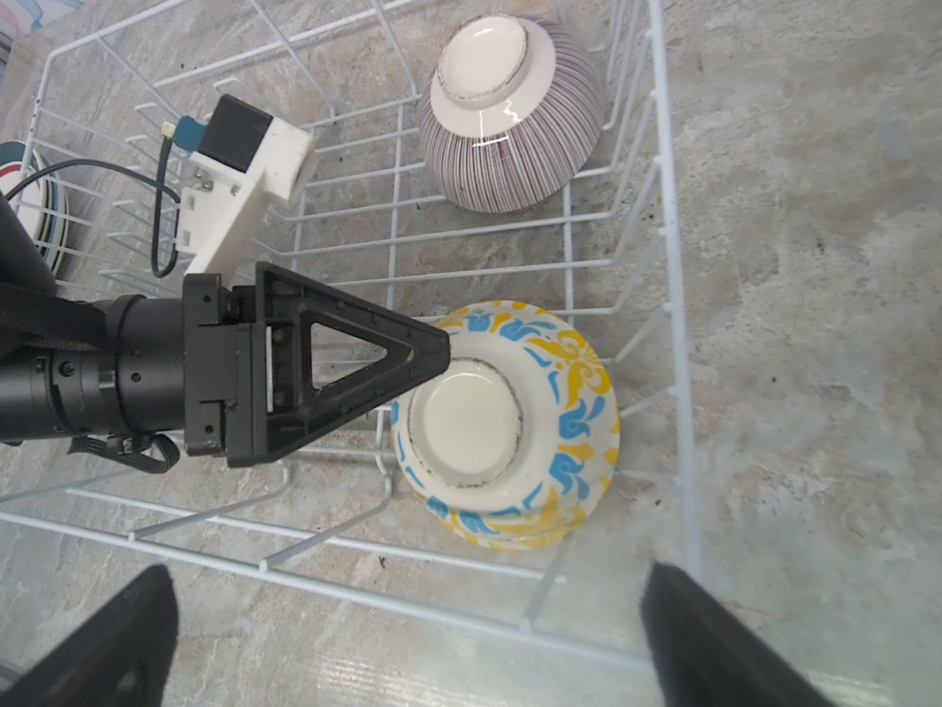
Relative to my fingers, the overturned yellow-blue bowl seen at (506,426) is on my right.
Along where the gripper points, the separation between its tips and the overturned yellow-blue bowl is 11 centimetres.
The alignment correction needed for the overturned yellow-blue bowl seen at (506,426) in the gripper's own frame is 4 centimetres right and 5 centimetres down.
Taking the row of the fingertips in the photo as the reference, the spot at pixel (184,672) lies below it.
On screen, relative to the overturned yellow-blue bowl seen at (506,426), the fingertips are lower.
